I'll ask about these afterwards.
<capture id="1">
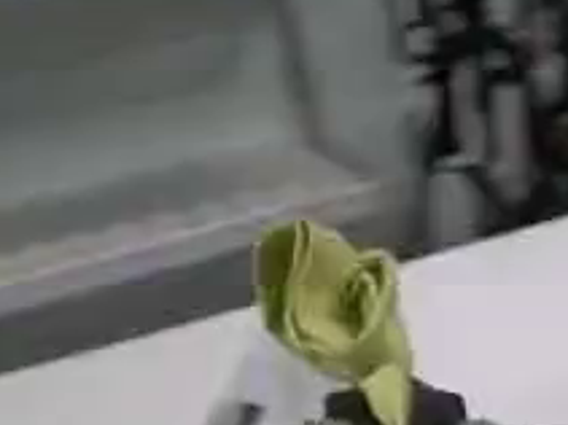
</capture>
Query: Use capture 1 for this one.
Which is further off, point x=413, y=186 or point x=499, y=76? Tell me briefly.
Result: That's point x=499, y=76.
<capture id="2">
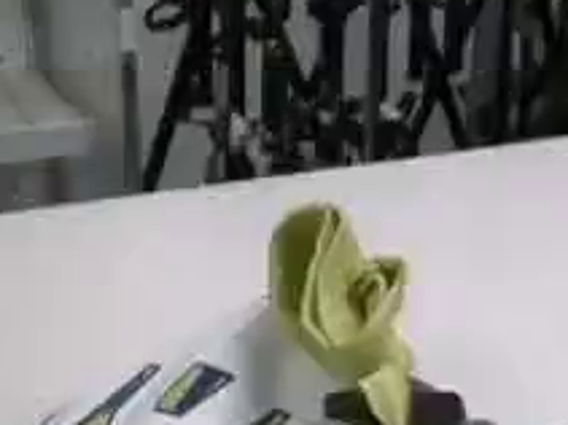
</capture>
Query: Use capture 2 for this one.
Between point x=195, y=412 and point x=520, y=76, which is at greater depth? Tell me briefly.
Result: It would be point x=520, y=76.
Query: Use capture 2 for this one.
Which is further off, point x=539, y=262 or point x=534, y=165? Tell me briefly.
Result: Point x=534, y=165.
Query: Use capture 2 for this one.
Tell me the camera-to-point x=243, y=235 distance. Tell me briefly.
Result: About 58 centimetres.
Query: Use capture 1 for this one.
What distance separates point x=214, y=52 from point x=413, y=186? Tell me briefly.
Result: Around 50 centimetres.
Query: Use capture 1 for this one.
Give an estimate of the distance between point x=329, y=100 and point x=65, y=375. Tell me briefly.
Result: Just about 76 centimetres.
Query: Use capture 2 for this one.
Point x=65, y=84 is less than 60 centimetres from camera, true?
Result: No.
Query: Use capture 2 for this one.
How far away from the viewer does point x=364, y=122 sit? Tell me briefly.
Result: About 139 centimetres from the camera.
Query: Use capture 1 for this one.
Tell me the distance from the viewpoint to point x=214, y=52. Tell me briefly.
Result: Looks like 145 centimetres.
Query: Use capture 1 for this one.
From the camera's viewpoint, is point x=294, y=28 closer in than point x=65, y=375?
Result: No.
